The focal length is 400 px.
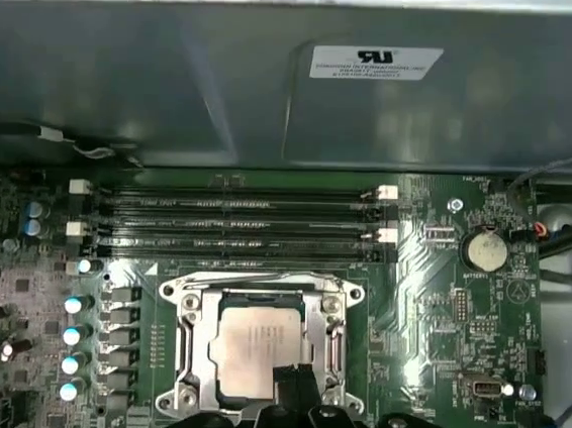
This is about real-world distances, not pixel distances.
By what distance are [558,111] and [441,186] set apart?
0.275ft

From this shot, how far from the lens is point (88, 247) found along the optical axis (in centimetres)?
18.7

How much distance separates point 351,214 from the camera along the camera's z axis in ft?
0.670

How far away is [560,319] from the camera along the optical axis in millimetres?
221

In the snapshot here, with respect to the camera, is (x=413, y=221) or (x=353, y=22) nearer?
(x=353, y=22)

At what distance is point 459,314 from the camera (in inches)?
8.07

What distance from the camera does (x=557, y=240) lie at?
0.220 metres

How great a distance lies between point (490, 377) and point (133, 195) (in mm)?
200

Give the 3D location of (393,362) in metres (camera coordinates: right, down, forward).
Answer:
(0.054, 0.075, 0.201)

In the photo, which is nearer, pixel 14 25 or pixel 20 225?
pixel 14 25

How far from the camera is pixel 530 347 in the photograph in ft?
0.673

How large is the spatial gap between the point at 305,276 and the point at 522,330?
115 millimetres

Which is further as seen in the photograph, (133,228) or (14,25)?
(133,228)

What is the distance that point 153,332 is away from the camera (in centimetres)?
19.6

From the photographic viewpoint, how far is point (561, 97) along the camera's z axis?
4.67 inches

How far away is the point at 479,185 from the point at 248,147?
0.124 meters

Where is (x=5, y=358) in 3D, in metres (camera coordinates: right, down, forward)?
(-0.138, 0.072, 0.188)

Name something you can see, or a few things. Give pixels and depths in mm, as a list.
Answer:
- cpu (252, 352): 190 mm
